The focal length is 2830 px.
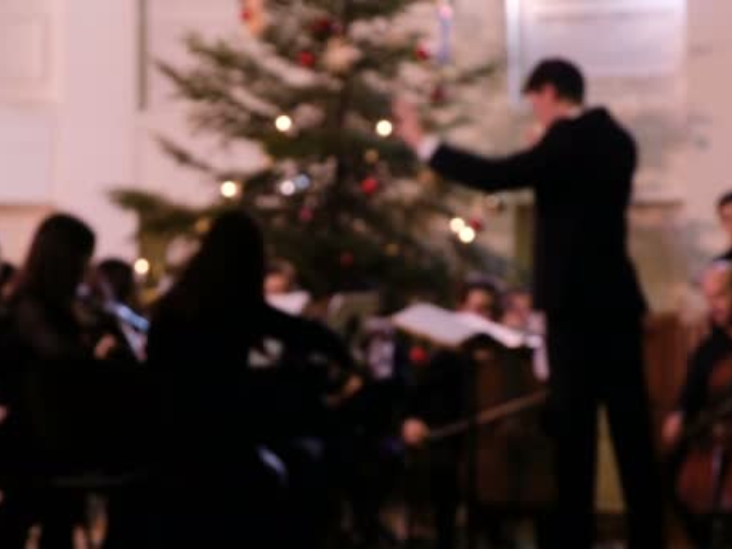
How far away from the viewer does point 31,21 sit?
1487cm

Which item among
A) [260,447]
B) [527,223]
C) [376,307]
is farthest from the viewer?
[527,223]

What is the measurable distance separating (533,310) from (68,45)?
681 centimetres

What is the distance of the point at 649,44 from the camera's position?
1348 centimetres

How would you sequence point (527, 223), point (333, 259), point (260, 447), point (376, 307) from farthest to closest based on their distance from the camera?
1. point (527, 223)
2. point (333, 259)
3. point (376, 307)
4. point (260, 447)

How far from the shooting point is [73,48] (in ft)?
48.2

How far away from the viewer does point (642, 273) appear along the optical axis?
1348 centimetres

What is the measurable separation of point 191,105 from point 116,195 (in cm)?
221

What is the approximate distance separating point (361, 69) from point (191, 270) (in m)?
5.38

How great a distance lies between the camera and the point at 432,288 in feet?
39.6

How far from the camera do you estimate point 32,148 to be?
48.5 ft

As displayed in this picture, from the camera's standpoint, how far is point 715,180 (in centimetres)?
1310

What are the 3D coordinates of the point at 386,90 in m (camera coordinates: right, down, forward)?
(0.09, -0.81, 12.43)

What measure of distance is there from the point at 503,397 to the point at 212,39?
420cm

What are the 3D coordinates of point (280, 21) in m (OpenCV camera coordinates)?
(-0.37, -1.10, 12.35)

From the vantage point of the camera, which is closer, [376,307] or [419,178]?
[376,307]

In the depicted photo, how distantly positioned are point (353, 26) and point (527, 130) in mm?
982

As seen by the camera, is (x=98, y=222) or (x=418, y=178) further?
(x=98, y=222)

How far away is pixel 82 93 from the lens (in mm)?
14716

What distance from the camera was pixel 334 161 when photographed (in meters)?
12.1

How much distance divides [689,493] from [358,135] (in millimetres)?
3354

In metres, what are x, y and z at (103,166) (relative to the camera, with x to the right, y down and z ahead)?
(-1.35, -0.56, 14.63)

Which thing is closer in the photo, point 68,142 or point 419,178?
point 419,178
